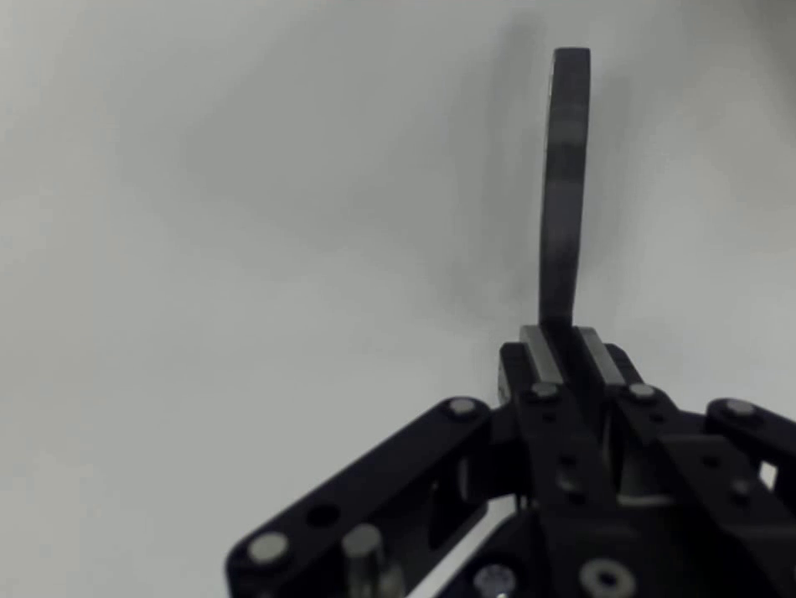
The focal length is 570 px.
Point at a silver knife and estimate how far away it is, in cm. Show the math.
Pixel: (565, 186)
Endpoints: (554, 327), (572, 48)
Apparent span = √((572 − 554)² + (327 − 48)²) = 280 px
Physical span ≈ 7.7 cm
Depth = focal length × physical span ÷ apparent span = 570 × 7.7 ÷ 280 = 15.7 cm
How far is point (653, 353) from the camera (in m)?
0.187
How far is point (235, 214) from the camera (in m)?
0.176
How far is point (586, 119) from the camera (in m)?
0.154
